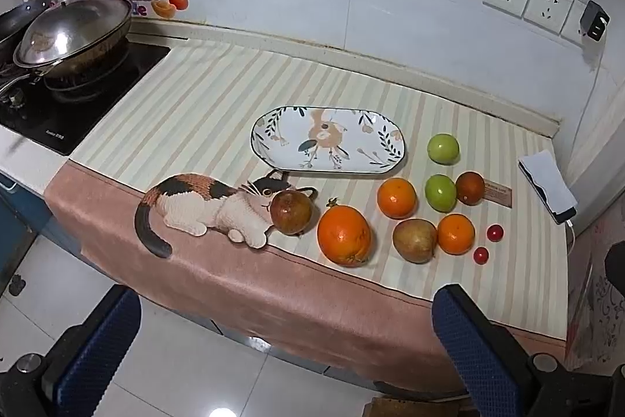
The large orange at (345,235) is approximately 7.6 centimeters in width.
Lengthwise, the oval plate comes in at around 28.1 centimeters.
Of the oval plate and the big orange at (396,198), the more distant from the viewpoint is the oval plate.
